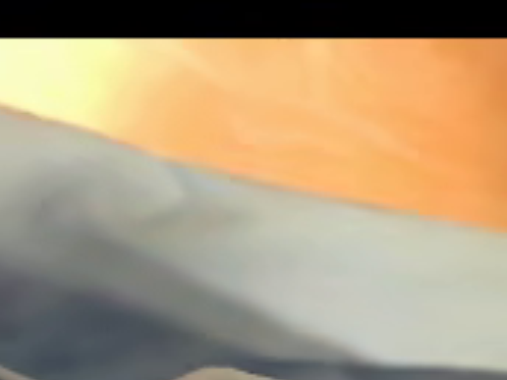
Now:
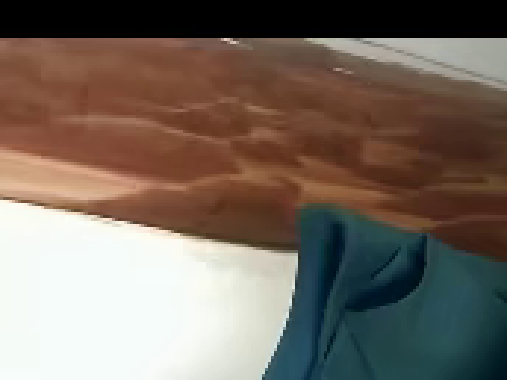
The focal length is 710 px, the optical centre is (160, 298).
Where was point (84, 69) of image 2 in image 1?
out of view
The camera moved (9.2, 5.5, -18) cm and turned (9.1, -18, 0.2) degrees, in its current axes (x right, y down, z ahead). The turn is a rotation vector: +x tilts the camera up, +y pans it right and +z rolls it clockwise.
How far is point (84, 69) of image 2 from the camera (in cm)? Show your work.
In image 1: out of view, so can't triangulate
Estimated depth ~ 41.1 cm
